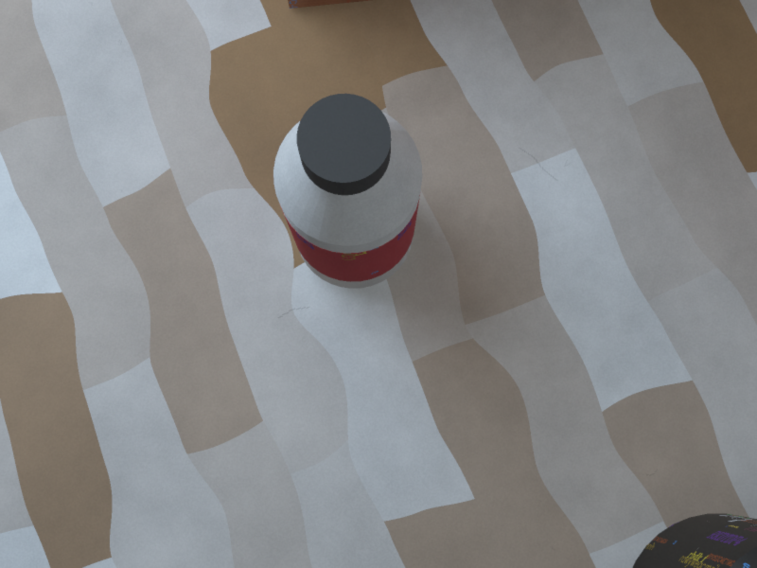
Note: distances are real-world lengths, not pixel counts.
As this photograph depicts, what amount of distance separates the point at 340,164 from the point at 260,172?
4.90 inches

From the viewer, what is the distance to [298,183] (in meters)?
0.273

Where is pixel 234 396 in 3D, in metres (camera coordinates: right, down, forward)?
(-0.063, 0.049, 0.349)

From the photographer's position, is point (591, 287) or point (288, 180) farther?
point (591, 287)

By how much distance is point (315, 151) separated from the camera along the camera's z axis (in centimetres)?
25.4

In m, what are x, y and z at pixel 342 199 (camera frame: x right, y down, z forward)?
(-0.012, -0.028, 0.268)

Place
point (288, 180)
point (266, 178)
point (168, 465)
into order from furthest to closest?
point (266, 178) → point (168, 465) → point (288, 180)

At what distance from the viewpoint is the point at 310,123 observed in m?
0.256

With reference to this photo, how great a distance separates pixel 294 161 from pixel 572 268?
0.487ft

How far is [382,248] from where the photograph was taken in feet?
0.981

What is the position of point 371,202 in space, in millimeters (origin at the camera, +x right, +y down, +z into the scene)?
(-2, -28, 271)

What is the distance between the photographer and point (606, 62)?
1.247 ft

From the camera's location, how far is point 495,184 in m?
0.368

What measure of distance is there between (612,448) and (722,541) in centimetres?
6.9

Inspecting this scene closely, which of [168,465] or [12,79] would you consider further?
[12,79]

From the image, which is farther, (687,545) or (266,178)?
(266,178)

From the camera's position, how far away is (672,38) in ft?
1.256

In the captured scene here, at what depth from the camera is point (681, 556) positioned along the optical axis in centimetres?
29.4

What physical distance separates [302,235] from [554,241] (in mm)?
128

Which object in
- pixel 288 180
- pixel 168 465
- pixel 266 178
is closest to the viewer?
pixel 288 180

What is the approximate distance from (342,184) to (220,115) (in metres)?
0.144

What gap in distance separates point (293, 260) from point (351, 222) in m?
0.091

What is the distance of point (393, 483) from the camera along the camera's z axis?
34.2 cm
